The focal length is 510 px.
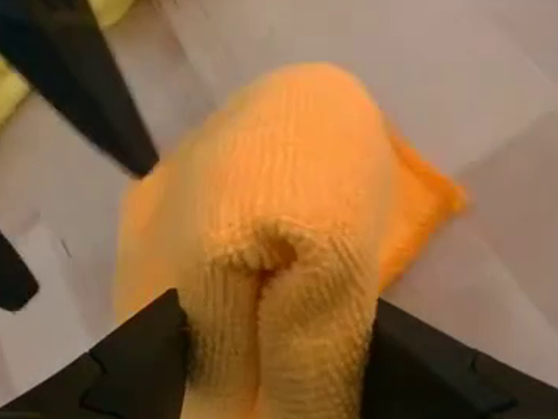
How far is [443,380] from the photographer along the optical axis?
0.070 m

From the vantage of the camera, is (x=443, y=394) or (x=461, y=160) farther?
(x=461, y=160)

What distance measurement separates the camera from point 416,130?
181 millimetres

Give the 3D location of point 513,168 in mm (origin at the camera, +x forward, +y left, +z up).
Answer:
(169, -74, 13)

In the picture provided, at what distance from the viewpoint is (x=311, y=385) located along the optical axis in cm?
9.2

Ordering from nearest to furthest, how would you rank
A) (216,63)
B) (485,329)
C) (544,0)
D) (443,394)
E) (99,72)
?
(443,394), (99,72), (485,329), (544,0), (216,63)

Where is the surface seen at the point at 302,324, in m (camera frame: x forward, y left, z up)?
(0.089, -0.004, -0.020)

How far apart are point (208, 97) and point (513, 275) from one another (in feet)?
0.430

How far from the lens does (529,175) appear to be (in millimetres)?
167

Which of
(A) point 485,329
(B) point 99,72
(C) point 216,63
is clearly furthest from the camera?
(C) point 216,63

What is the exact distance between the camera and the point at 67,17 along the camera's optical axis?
112 mm

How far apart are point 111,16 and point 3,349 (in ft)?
0.519

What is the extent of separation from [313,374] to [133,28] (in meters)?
0.200

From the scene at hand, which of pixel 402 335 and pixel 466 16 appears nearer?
pixel 402 335

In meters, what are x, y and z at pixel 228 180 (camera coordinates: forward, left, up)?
(0.094, 0.010, 0.005)

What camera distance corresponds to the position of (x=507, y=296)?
0.158 metres

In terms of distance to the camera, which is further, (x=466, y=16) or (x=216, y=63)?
(x=216, y=63)

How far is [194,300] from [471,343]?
100mm

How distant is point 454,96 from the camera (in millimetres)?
181

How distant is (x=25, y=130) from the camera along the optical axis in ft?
0.787

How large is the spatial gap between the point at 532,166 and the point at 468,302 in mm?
47

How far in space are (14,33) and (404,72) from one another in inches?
5.23

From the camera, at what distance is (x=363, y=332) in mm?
92
